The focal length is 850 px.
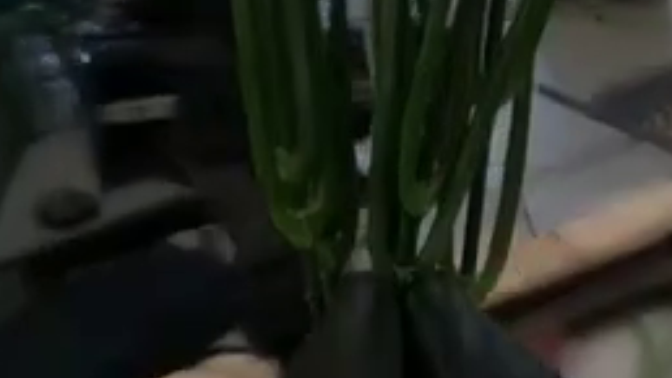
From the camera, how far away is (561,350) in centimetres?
66.5

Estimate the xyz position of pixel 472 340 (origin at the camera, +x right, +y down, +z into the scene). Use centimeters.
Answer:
(1.3, 1.5, 8.4)

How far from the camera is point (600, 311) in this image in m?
0.681

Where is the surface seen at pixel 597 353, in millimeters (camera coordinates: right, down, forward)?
(198, 124, 650)

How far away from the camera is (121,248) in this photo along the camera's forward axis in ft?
3.598

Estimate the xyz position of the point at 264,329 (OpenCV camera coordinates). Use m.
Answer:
(-0.052, 0.101, 0.616)

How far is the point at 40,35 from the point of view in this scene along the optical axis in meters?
1.752

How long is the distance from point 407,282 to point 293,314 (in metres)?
0.526

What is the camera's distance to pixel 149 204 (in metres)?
1.089

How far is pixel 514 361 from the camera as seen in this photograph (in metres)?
0.079

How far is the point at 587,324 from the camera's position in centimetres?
67.8

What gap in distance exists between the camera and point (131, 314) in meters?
1.167

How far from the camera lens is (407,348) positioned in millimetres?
85
